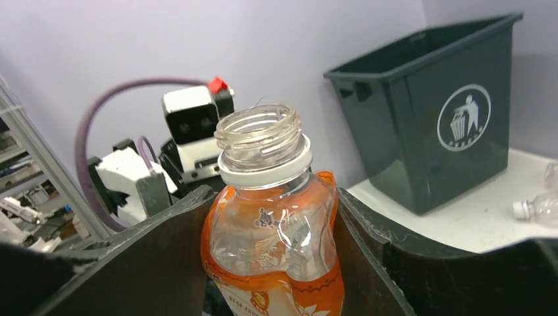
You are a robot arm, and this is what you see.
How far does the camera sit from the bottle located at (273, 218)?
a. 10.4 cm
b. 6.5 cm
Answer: a
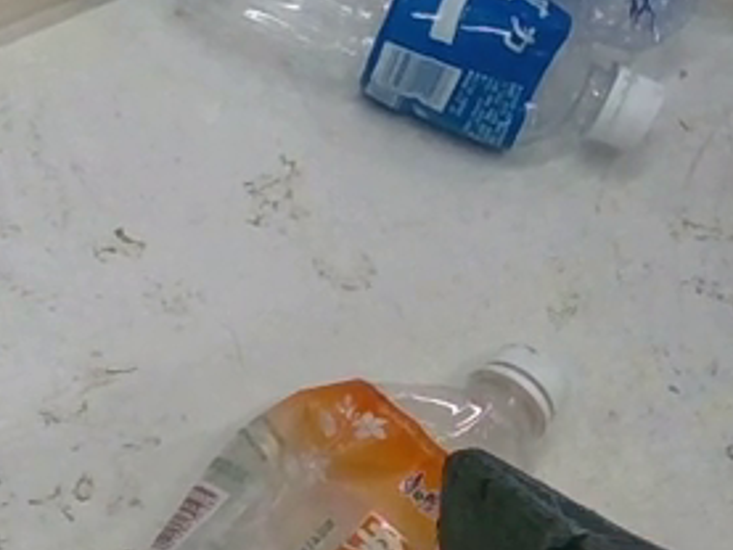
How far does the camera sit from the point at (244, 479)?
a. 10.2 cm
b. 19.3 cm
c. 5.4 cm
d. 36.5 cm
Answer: d
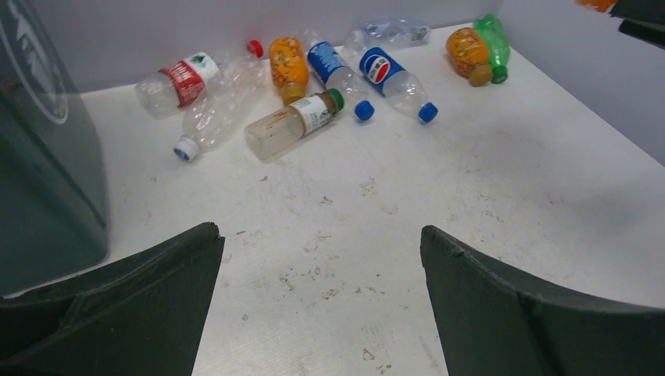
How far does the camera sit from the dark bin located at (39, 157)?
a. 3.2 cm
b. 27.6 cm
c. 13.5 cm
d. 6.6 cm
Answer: b
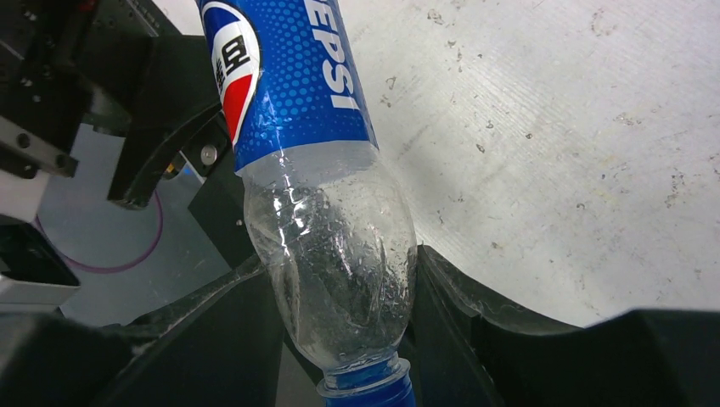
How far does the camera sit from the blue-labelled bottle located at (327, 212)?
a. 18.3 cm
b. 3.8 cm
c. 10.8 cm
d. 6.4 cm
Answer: c
